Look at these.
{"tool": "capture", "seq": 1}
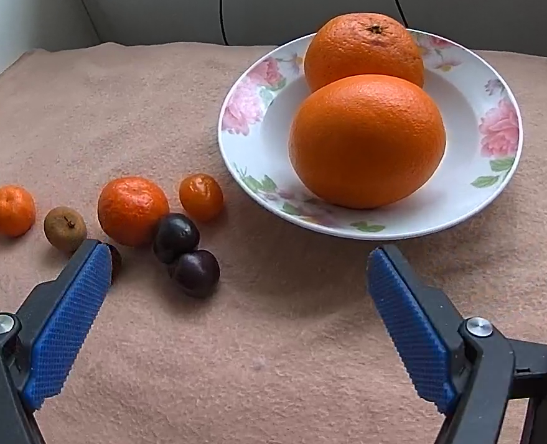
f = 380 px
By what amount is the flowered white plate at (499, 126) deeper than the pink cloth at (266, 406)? 34 millimeters more distance.
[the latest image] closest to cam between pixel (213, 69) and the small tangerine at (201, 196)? The small tangerine at (201, 196) is the nearer one.
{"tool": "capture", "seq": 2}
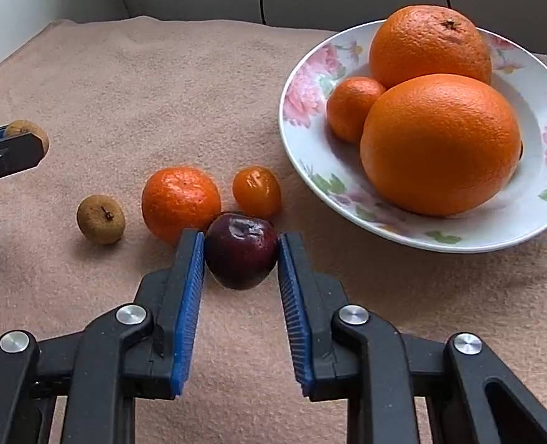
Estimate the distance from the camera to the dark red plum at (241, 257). About 115 millimeters from the camera.
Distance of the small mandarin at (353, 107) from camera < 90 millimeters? No.
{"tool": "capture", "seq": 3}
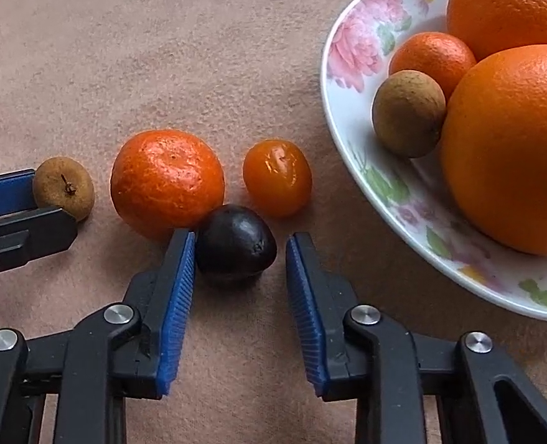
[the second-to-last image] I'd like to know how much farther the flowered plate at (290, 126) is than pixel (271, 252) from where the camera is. That's about 73 millimeters.
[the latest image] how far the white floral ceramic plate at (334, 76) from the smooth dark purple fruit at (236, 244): Roughly 68 millimeters in a straight line.
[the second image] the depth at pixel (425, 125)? 140 millimeters.
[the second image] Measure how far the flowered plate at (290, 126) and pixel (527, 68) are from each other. Approximately 161 millimeters.
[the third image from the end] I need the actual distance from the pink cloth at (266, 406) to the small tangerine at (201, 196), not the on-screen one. My estimate is 113 millimeters.
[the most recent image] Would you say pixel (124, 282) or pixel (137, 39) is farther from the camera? Probably pixel (137, 39).
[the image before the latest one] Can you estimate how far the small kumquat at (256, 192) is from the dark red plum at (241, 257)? It's about 78 millimeters.
